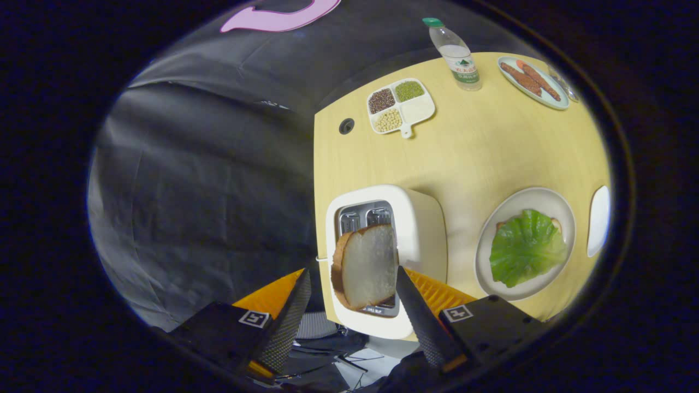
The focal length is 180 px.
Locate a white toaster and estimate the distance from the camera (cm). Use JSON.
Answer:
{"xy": [420, 228], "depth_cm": 16.4}

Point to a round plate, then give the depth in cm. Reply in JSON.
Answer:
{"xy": [489, 240], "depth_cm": 21.9}

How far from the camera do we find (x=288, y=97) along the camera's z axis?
0.502 m

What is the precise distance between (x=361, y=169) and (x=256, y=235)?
0.427m

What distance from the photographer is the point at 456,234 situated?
27.0cm

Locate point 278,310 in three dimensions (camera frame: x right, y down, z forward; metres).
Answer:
(-0.043, 0.069, 0.077)

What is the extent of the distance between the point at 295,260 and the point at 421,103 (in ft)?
2.337

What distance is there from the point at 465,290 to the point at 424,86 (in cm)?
51.0

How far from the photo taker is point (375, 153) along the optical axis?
0.396 metres

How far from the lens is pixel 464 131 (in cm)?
26.7

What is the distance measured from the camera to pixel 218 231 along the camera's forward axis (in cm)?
43.8

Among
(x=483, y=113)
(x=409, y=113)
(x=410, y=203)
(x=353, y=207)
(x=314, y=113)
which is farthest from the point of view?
(x=314, y=113)

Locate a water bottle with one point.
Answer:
(459, 57)

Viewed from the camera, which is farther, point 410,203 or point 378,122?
point 378,122

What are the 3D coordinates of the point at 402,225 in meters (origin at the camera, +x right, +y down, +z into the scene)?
(0.046, 0.023, 0.163)

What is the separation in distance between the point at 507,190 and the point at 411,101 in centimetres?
28.6

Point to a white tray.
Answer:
[598, 219]

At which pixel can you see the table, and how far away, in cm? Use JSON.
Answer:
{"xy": [480, 148], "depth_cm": 24.9}

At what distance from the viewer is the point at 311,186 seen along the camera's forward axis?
0.696 meters

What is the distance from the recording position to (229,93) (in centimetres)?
37.9

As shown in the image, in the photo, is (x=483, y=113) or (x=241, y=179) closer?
(x=483, y=113)

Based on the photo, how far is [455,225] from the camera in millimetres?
273
